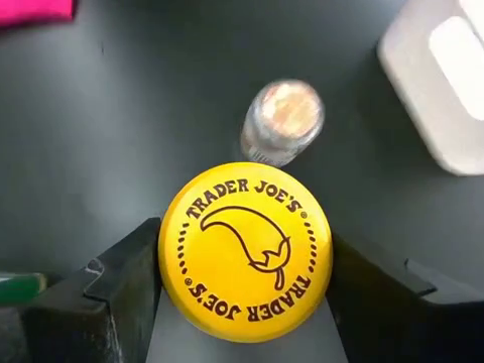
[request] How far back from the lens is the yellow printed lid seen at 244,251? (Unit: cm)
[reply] around 9 cm
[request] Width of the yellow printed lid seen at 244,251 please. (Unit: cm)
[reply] around 5 cm
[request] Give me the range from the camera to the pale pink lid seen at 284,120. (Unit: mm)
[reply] around 175 mm
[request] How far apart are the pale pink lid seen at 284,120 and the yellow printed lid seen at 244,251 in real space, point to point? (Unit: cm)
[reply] around 11 cm
